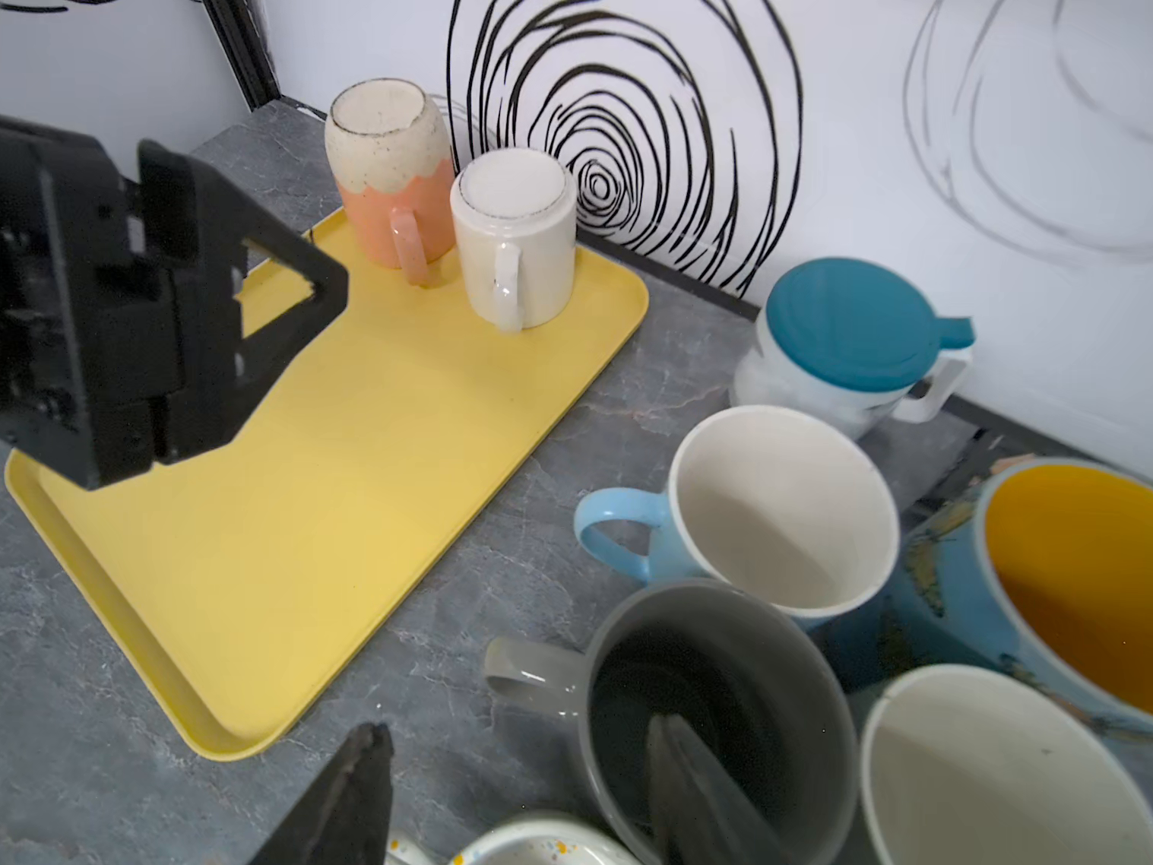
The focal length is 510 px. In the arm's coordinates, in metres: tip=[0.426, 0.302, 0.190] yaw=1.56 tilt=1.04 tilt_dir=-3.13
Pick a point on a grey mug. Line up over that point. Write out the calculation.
Grey mug: pixel (716, 694)
Where the gripper would land: (528, 783)
Offset right in the picture ≈ 0.085 m
Offset up in the picture ≈ 0.030 m
Picture right, in the arm's axes = (cos(yaw), sin(yaw)) = (cos(1.56), sin(1.56)) = (0.011, 1.000)
Picture up, in the arm's axes = (-sin(yaw), cos(yaw)) = (-1.000, 0.011)
Move = offset right * picture right + offset up * picture up = 0.085 * (0.011, 1.000) + 0.030 * (-1.000, 0.011) = (-0.029, 0.085) m
New position = tip + move = (0.426, 0.302) + (-0.029, 0.085) = (0.397, 0.387) m
Length of the move = sqrt((-0.029)^2 + 0.085^2) = 0.090 m
Already lined up (within 0.02 m)? 0.090 >= 0.02, so no
